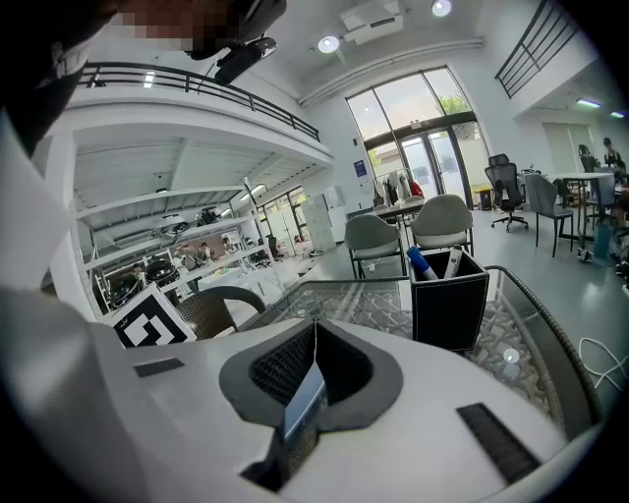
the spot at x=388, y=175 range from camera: 378.9 cm.
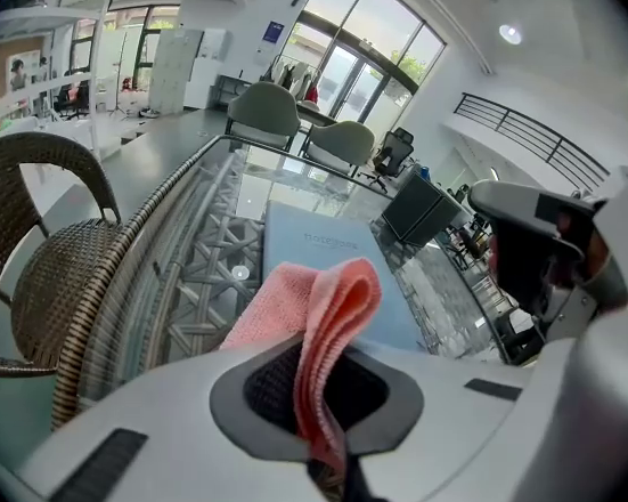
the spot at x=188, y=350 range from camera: 9.0 cm.
